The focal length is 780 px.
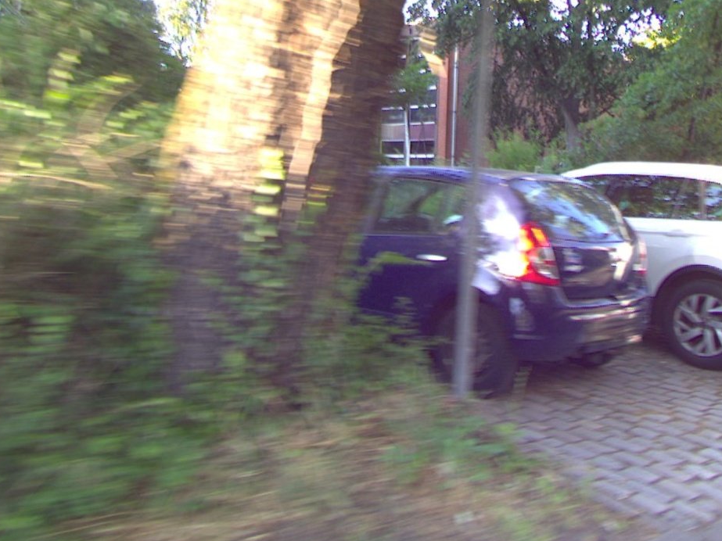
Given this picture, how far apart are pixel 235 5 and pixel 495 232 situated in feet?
8.53

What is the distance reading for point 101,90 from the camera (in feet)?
11.2

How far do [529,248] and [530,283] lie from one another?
21 cm

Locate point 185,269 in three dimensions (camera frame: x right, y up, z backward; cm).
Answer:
(-71, 1, -314)

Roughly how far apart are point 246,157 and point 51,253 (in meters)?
0.98

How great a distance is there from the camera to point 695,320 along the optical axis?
6.55m

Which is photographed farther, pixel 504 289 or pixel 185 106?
pixel 504 289

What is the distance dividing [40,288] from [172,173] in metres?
0.70

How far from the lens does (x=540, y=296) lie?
16.1 feet

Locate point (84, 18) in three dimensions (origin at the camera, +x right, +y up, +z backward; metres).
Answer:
(-2.24, 1.97, -6.15)

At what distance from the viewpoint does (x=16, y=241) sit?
344cm

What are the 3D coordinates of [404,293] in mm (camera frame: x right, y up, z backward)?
(309, -157, -5636)

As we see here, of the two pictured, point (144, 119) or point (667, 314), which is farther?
point (667, 314)

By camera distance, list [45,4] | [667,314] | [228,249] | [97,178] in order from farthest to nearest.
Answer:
[667,314] → [45,4] → [97,178] → [228,249]

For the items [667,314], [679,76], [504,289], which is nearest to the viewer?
[504,289]

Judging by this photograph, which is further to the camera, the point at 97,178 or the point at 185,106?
the point at 97,178

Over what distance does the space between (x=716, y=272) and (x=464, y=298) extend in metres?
2.45

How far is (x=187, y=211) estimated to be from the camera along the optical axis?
317 cm

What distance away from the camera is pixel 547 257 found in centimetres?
491

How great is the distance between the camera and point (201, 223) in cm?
312

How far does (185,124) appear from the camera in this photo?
3.21m

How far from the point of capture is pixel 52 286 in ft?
11.4

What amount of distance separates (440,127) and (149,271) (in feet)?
106
